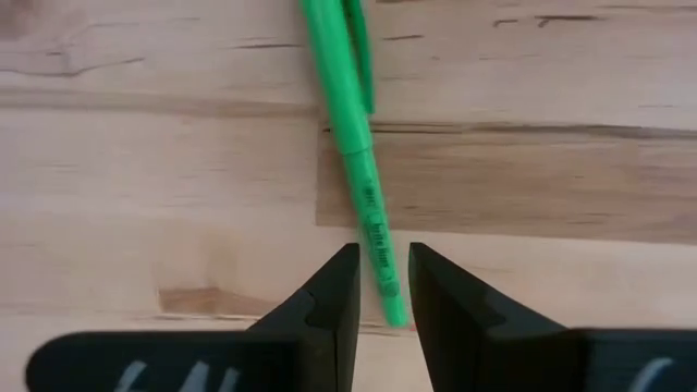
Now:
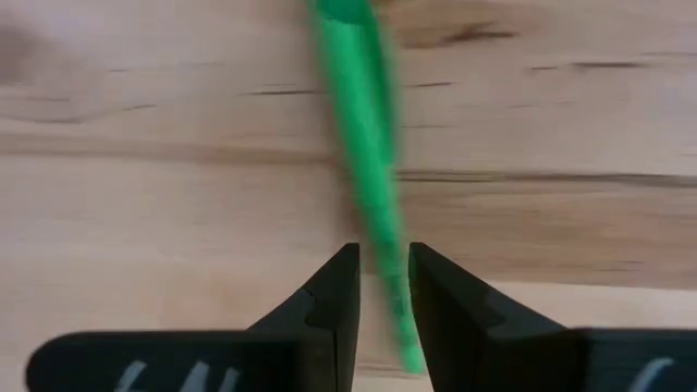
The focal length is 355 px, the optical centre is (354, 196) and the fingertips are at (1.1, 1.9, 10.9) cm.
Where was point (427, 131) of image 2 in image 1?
[401, 82]
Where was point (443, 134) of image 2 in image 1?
[417, 86]
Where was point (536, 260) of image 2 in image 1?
[510, 213]
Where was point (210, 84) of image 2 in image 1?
[197, 38]
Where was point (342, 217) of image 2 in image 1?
[327, 170]
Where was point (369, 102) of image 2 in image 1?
[350, 64]
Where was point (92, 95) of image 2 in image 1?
[84, 49]
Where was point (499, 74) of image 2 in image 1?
[467, 27]
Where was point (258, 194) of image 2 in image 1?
[247, 146]
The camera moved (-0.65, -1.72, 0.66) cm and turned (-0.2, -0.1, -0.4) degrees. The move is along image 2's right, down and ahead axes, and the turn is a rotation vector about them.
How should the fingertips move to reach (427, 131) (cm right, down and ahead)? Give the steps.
Same point in image 1: (401, 82)
Lens distortion: small
Without the rotation = (401, 82) rotated by (0.2, 0.1, 0.4) degrees = (402, 81)
Shift in y = 81 − 131 = -50 px
Pixels from centre = 81 − 196 = -115 px
Depth = (focal length × move down − pixels from centre × move ahead) / shift = (355 × (-1.72) − (-115) × 0.66) / (-50) = (-610.6 − (-75.9)) / (-50) = -534.7 / (-50) = 10.7 cm
Right of the camera = (x − centre x) × depth / focal length = (427 − 354) × 10.7 / 355 = 2.2 cm
Down from the camera = (y − centre y) × depth / focal length = (131 − 196) × 10.7 / 355 = -2.0 cm
Offset = (right, down, depth) − fingertips = (2.2, -2.0, 10.7) − (1.1, 1.9, 10.9) = (1.1, -3.9, -0.2) cm
Between the fingers? no
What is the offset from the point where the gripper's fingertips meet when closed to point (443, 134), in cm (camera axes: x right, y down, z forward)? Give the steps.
Same point in image 1: (417, 86)
Lens distortion: small
Without the rotation = (417, 86) rotated by (0.2, 0.1, 0.4) degrees = (418, 85)
Shift in y = 85 − 134 = -49 px
Pixels from centre = 85 − 196 = -111 px
Depth = (focal length × move down − pixels from centre × move ahead) / shift = (355 × (-1.72) − (-111) × 0.66) / (-49) = (-610.6 − (-73.26)) / (-49) = -537.34 / (-49) = 11.0 cm
Right of the camera = (x − centre x) × depth / focal length = (443 − 354) × 11.0 / 355 = 2.8 cm
Down from the camera = (y − centre y) × depth / focal length = (134 − 196) × 11.0 / 355 = -1.9 cm
Offset = (right, down, depth) − fingertips = (2.8, -1.9, 11.0) − (1.1, 1.9, 10.9) = (1.7, -3.8, 0.1) cm
Between the fingers? no
